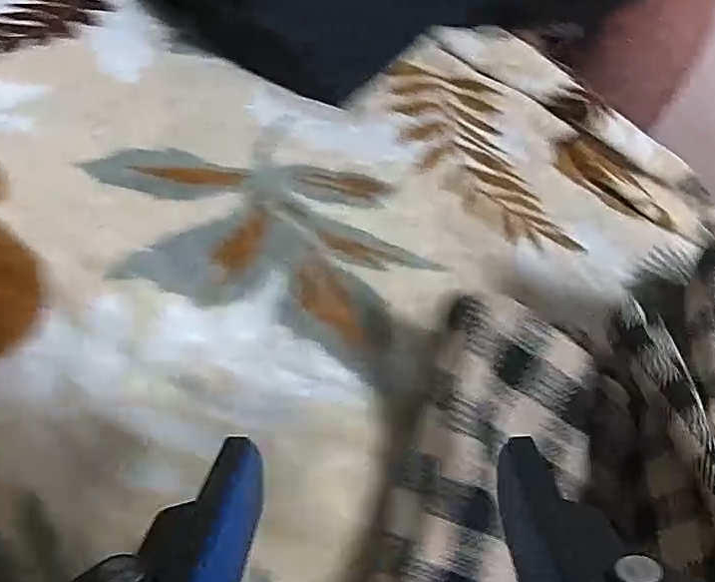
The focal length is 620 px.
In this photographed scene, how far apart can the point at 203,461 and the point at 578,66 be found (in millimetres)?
514

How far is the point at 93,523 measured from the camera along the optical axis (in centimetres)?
16.5

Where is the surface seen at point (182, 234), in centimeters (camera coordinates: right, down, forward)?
(-7.1, -2.3, 24.3)

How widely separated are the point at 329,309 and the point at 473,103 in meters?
0.239

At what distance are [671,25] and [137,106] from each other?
486mm

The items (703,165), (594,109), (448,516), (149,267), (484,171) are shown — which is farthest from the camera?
(703,165)

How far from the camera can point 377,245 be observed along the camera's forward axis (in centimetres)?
29.3

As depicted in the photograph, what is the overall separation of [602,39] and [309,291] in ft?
1.442

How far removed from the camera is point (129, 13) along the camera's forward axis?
0.322m

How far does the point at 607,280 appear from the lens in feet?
1.280

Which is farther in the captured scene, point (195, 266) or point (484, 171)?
point (484, 171)

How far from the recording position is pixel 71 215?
0.223 meters

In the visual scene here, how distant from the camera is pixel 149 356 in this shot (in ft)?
0.677

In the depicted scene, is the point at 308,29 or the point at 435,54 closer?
the point at 308,29

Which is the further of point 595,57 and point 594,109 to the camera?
point 595,57

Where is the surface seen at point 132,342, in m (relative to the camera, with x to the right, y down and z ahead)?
(-0.079, 0.018, 0.206)

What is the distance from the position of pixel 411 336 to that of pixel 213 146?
129mm

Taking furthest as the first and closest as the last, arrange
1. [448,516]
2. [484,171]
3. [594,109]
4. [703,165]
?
[703,165], [594,109], [484,171], [448,516]

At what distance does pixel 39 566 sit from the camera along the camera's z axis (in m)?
0.143

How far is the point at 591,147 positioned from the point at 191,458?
0.404 metres

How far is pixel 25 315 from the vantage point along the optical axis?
7.48 inches

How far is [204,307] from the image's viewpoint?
0.227 m

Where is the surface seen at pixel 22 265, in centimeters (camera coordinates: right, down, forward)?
(-12.1, -0.9, 19.9)
